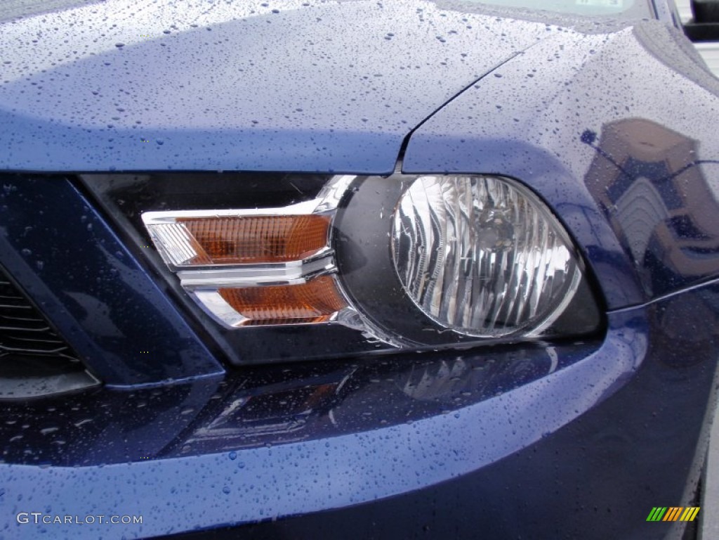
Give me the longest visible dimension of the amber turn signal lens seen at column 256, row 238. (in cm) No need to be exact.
12
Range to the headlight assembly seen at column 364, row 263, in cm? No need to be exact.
99
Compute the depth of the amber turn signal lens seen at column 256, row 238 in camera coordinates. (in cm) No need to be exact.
96
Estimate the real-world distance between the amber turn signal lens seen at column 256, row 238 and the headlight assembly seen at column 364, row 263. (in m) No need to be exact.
0.10
